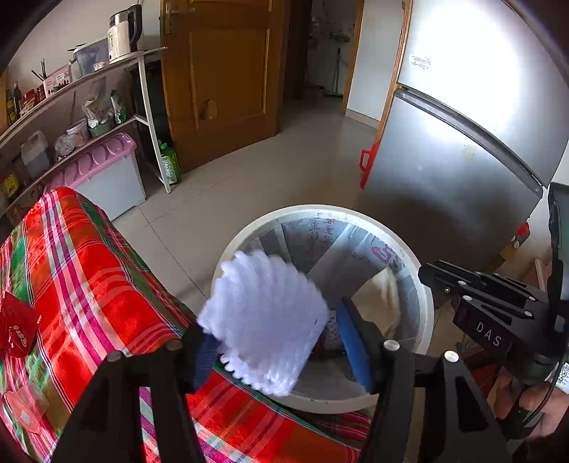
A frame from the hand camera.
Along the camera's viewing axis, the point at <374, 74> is 1.541 m out.
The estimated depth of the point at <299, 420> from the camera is 0.118 m.
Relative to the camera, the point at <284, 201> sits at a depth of 1.013 m.
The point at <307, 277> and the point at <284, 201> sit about 0.711 m from each other.
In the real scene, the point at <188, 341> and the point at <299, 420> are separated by 0.106 m, point to point.
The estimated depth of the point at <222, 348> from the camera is 0.095 m.
